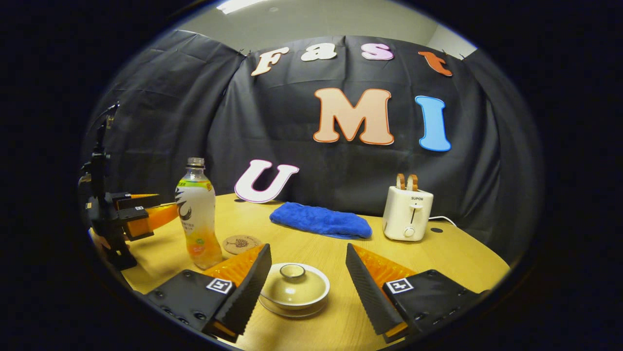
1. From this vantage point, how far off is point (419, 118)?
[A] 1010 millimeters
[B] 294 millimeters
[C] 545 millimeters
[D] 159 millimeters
C
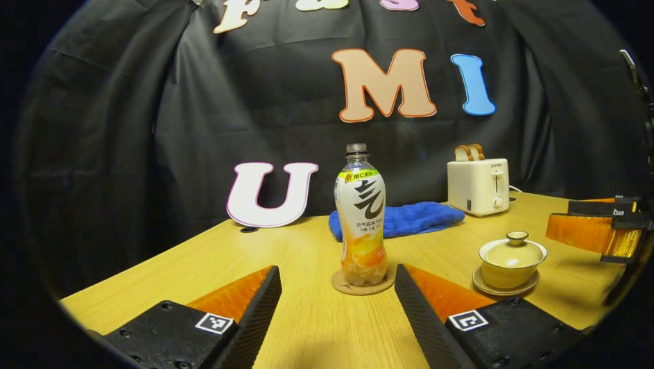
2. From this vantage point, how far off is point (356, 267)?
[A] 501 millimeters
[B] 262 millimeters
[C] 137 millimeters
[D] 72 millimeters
B
